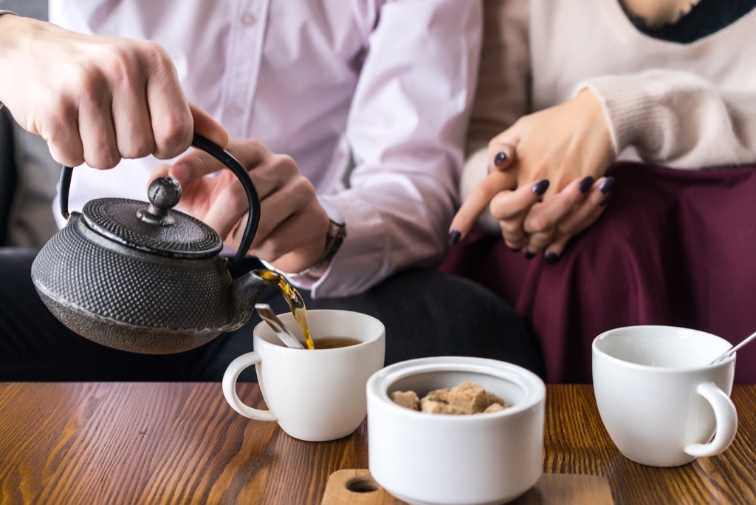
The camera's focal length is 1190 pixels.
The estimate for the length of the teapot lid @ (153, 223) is 9 centimeters.
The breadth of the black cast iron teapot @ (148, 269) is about 15 centimeters.
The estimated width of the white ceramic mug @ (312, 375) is 9 centimeters.
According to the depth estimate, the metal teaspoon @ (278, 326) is 81 centimeters from the camera.
